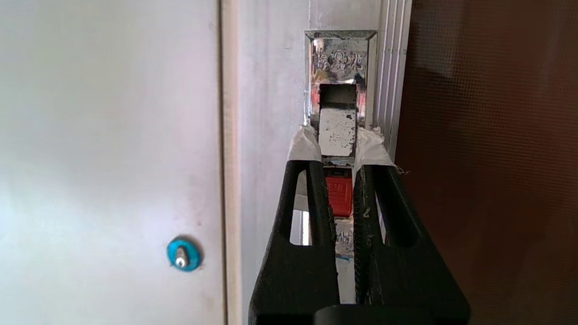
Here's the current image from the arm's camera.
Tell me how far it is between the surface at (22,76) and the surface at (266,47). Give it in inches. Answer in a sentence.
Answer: The estimated distance from the surface at (266,47) to the surface at (22,76) is 12.6 in.
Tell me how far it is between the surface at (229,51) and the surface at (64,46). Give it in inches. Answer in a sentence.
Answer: The estimated distance from the surface at (64,46) to the surface at (229,51) is 8.5 in.
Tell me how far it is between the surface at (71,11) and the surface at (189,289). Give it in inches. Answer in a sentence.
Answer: The estimated distance from the surface at (189,289) to the surface at (71,11) is 13.9 in.
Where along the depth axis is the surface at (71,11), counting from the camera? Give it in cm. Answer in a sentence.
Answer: In camera coordinates, the surface at (71,11) has a depth of 38.6 cm.
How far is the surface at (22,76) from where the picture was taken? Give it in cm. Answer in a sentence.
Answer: Looking through the camera, the surface at (22,76) is about 42.5 cm away.
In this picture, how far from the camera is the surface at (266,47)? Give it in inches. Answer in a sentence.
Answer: Seen from the camera, the surface at (266,47) lies at a depth of 12.3 in.
